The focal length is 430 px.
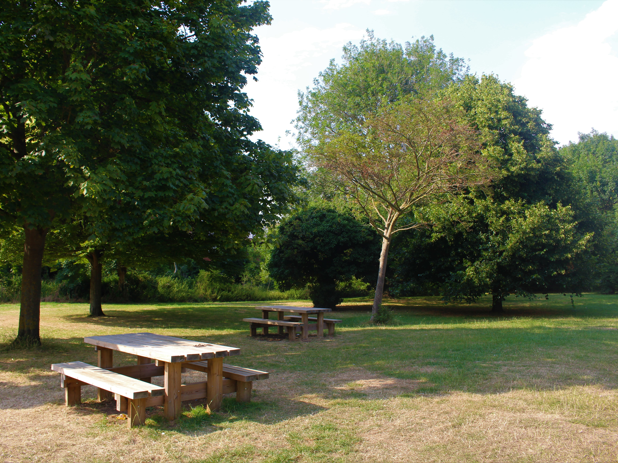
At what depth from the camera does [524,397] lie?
555 cm

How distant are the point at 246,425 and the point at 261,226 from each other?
620 centimetres

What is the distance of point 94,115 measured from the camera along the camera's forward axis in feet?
23.5

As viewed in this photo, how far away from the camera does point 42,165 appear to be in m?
7.45

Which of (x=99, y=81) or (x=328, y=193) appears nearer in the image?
(x=99, y=81)

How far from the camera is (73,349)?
9224 millimetres

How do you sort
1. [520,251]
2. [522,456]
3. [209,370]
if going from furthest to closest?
[520,251] > [209,370] > [522,456]

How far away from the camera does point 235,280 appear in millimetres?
32261

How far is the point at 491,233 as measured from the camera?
57.8ft

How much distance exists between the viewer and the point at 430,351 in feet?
29.5

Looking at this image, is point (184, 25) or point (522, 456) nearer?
point (522, 456)

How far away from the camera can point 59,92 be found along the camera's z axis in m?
7.34

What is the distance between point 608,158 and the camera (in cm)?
5205

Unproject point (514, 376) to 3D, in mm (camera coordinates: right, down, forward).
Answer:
(3132, 2226, 6680)

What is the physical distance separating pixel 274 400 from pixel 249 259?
22.6 meters

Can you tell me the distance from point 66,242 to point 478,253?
15588 mm

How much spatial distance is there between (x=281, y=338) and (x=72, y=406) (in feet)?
21.9

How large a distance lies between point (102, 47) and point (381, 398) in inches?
317

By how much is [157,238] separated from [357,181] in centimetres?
697

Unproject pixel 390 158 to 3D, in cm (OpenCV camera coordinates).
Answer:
(268, -241, 1435)

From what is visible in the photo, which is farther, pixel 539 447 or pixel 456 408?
pixel 456 408

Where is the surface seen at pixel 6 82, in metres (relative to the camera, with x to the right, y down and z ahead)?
(-5.73, -2.82, 7.94)

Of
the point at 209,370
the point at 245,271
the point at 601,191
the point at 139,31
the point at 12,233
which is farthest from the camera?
the point at 601,191
